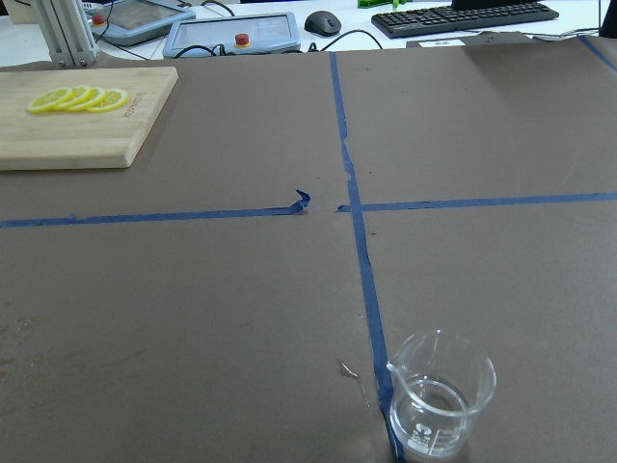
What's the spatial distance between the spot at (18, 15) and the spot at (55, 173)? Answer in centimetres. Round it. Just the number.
105
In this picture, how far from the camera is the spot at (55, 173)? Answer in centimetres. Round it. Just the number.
48
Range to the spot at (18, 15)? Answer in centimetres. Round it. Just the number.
122
